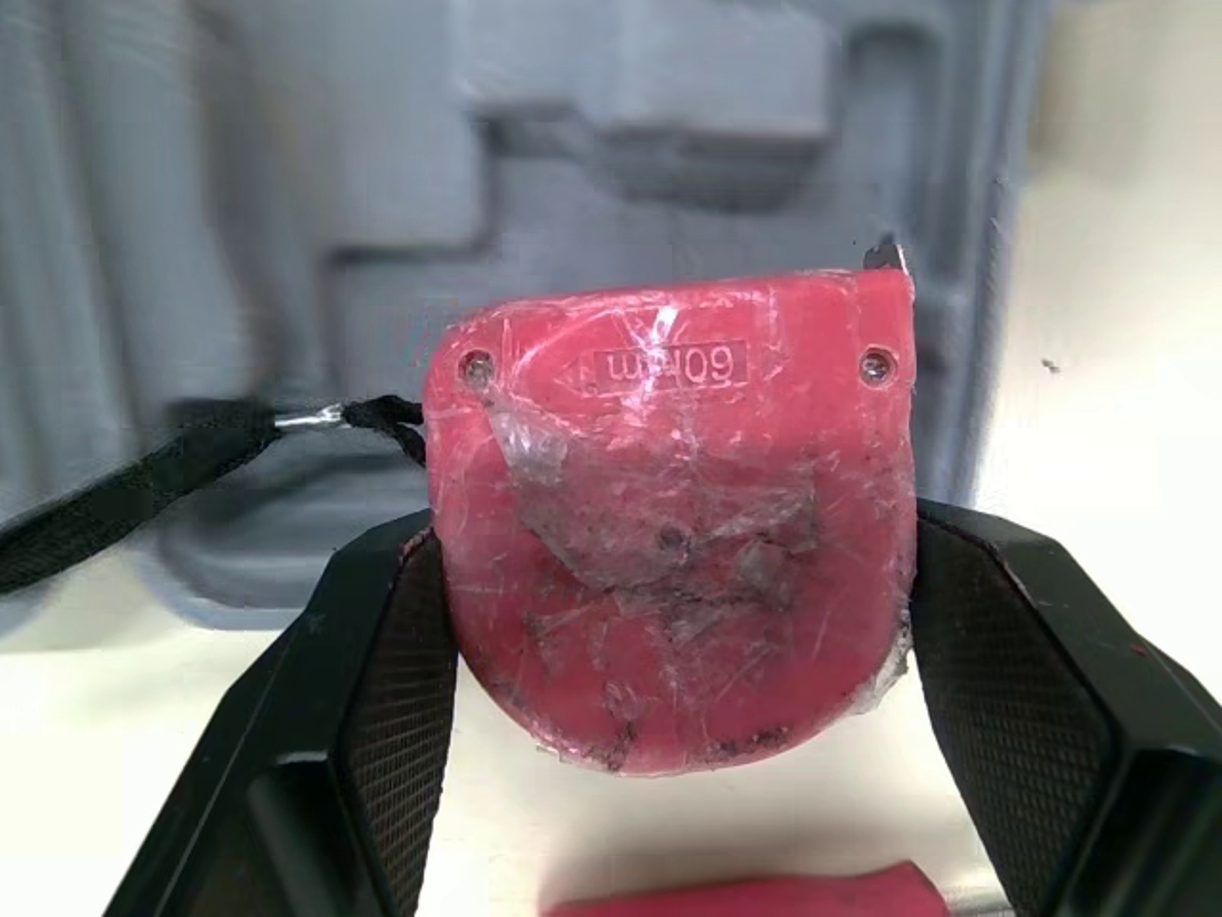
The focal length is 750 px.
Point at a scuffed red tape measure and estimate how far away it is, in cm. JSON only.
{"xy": [673, 467], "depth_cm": 8.3}
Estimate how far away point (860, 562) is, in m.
0.084
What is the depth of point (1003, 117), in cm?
9.6
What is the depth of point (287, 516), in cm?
10.5
